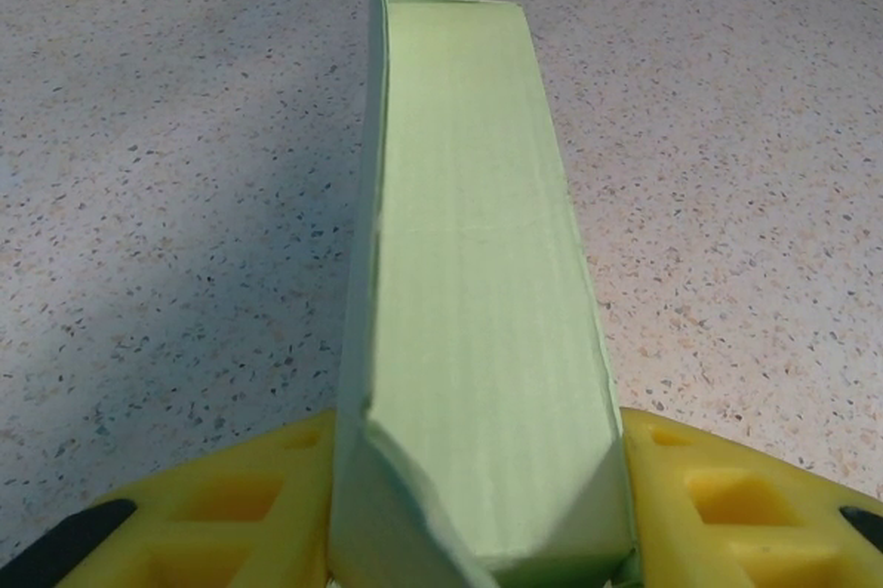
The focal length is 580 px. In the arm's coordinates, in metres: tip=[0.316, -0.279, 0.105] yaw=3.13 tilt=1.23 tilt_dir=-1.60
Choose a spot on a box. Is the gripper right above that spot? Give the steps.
Box: pixel (467, 248)
Going straight down, the gripper lands at: (481, 443)
Offset right in the image: about -0.004 m
Offset up in the image: about 0.027 m
Image right, in the arm's axes = (cos(yaw), sin(yaw)) = (cos(3.13), sin(3.13)) = (-1.000, 0.012)
Image up, in the arm's axes = (-sin(yaw), cos(yaw)) = (-0.012, -1.000)
Move = offset right * image right + offset up * image up = -0.004 * (-1.000, 0.012) + 0.027 * (-0.012, -1.000) = (0.004, -0.027) m
New position = tip + move = (0.316, -0.279) + (0.004, -0.027) = (0.320, -0.306) m
Distance to move = sqrt(0.004^2 + (-0.027)^2) = 0.027 m
Lined up (within 0.02 m)? 0.027 >= 0.02, so no
